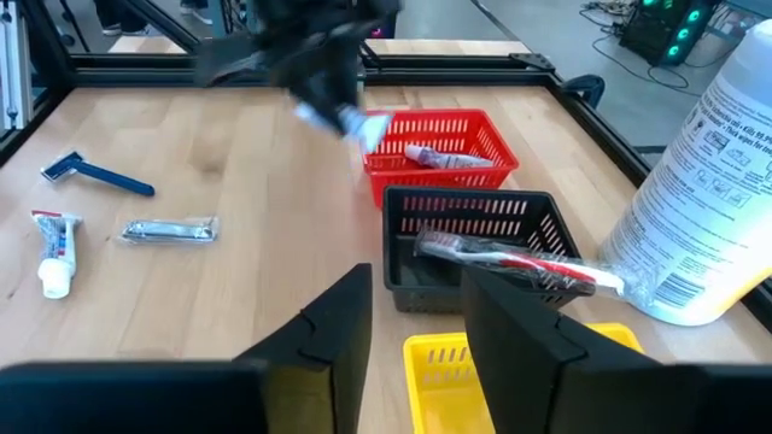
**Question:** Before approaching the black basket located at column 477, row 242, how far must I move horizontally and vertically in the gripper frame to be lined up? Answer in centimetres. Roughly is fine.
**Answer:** right 7cm, down 8cm

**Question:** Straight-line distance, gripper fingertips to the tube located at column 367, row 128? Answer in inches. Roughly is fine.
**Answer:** 9in

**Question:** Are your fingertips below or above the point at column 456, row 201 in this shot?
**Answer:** below

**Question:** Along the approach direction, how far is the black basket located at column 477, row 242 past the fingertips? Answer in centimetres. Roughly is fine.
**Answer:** 21cm

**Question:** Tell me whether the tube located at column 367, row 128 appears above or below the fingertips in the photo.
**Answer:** above

